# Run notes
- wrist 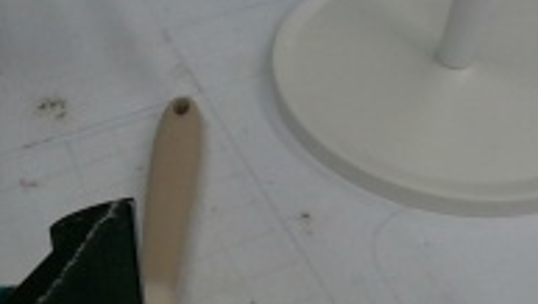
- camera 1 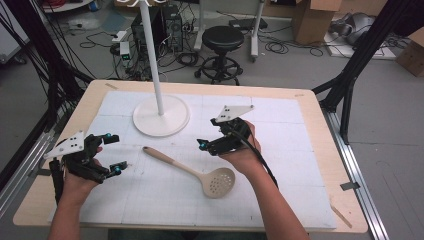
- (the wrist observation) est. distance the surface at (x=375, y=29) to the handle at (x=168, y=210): 0.179 meters.
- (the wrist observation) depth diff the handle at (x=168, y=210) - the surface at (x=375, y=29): -0.101 meters.
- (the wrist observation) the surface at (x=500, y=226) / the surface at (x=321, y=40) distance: 0.152 meters.
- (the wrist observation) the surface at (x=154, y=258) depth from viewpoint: 0.253 meters.
